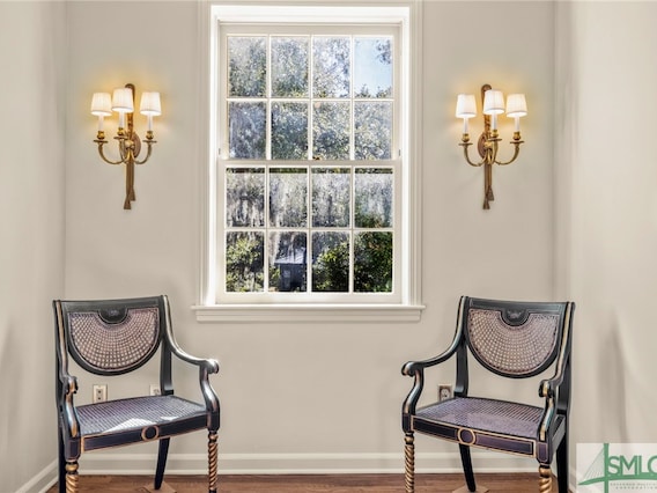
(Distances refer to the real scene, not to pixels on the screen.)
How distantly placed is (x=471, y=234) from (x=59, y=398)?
80.6 inches

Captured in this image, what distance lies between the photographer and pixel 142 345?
247 cm

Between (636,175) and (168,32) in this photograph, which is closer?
(636,175)

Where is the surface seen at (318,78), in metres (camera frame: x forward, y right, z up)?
(2.96, -0.05, 0.92)

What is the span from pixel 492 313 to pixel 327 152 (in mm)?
1214

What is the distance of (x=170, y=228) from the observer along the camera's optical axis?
2.77 metres

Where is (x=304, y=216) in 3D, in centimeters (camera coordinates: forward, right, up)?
(293, -13, 16)

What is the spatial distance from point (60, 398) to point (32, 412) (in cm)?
49

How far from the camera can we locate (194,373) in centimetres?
276

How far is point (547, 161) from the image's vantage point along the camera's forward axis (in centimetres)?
282

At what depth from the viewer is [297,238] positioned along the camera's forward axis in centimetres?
293

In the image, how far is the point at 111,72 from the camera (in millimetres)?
2764

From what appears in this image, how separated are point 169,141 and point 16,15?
83 centimetres

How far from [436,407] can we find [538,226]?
1.15 m

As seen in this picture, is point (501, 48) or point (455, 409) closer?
point (455, 409)

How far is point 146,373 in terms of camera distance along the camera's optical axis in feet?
8.96

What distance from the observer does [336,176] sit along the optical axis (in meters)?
2.93

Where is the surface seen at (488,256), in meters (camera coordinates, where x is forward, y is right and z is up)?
(2.80, 0.83, -0.05)

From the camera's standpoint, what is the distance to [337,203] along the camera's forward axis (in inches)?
115

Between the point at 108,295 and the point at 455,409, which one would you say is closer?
the point at 455,409

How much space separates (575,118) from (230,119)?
1.76 meters
